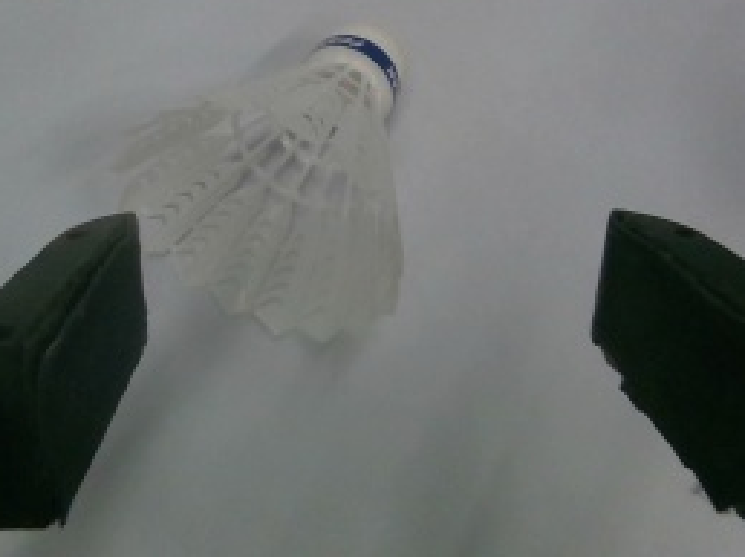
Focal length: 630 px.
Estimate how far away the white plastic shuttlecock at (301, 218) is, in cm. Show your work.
Actual size ~ 7.1 cm
Edge pixels: (241, 87), (349, 323)
Apparent size = sqrt((349 - 241)**2 + (323 - 87)**2) = 260 px
Distance = focal length * actual size / apparent size = 630 * 7.1 / 260 = 17.2 cm
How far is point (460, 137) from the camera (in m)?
0.19
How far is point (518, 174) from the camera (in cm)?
19.1
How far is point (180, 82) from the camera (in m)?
0.17
